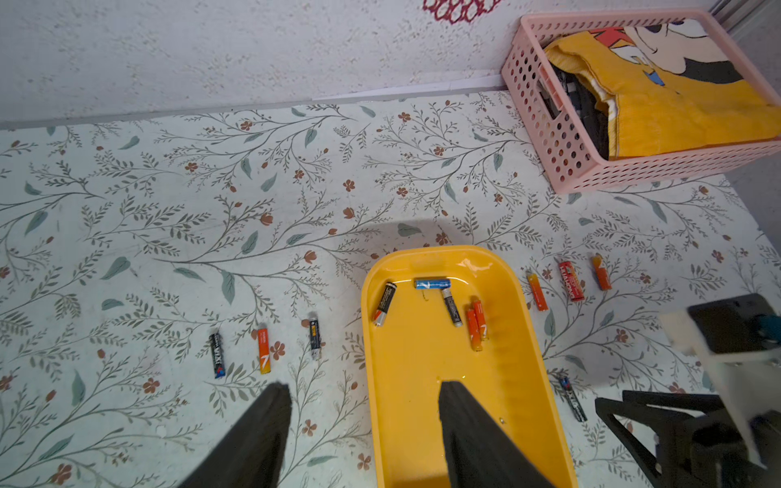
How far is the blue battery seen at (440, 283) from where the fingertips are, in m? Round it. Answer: That's about 0.24 meters.
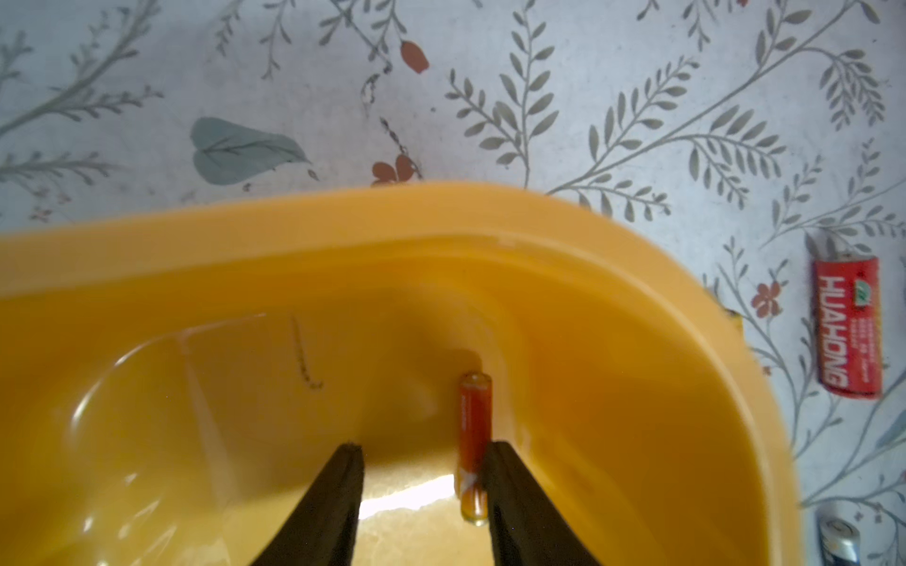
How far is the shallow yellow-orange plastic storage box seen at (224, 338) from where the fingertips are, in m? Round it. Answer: That's about 0.07 meters.
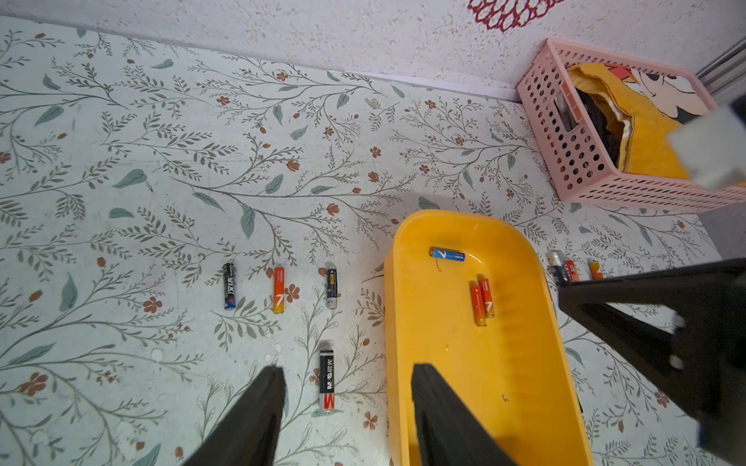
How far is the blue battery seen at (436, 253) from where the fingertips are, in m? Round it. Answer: That's about 0.24 meters.
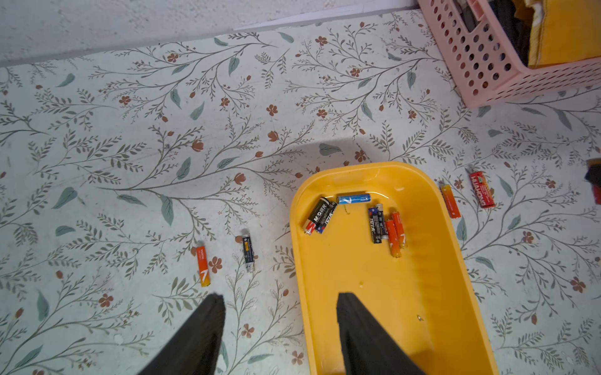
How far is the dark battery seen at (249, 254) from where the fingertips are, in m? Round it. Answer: That's about 0.16 meters.
